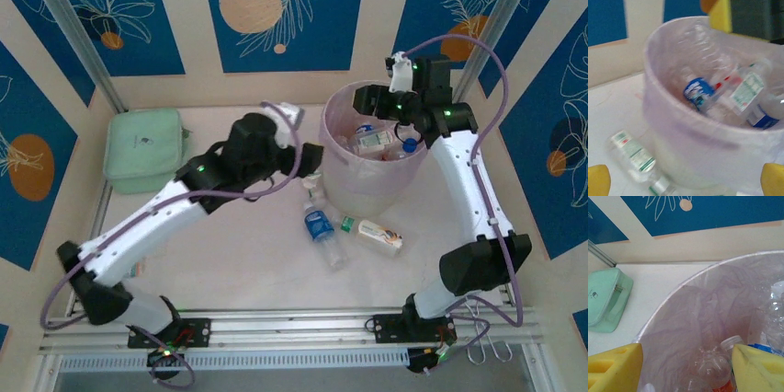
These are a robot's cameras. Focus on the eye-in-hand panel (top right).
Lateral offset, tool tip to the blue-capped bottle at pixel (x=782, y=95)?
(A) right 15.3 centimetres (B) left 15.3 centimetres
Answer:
A
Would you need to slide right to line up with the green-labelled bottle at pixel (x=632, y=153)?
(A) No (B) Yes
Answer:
A
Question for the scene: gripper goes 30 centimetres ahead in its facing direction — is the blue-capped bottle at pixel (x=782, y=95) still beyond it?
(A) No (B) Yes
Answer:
A
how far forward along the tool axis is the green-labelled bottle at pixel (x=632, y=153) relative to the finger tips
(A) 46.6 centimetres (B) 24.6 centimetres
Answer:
B
